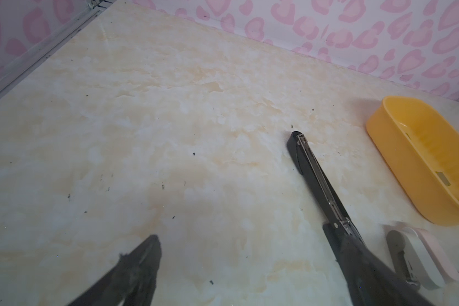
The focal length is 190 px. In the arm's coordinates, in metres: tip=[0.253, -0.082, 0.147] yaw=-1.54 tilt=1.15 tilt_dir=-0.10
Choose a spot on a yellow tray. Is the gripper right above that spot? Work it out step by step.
Yellow tray: pixel (450, 200)
Where the gripper would land: (212, 273)
Offset right in the image ≈ 0.330 m
Offset up in the image ≈ 0.080 m
Image right, in the arm's axes = (cos(yaw), sin(yaw)) = (cos(-1.54), sin(-1.54)) = (0.031, -1.000)
Image up, in the arm's axes = (-sin(yaw), cos(yaw)) = (1.000, 0.031)
Move = offset right · image right + offset up · image up = 0.330 · (0.031, -1.000) + 0.080 · (1.000, 0.031) = (0.090, -0.328) m
New position = tip + move = (0.253, -0.082) + (0.090, -0.328) = (0.343, -0.410) m
Length of the move = √(0.090² + (-0.328)²) = 0.340 m
Lined up (within 0.02 m)? 0.340 ≥ 0.02, so no
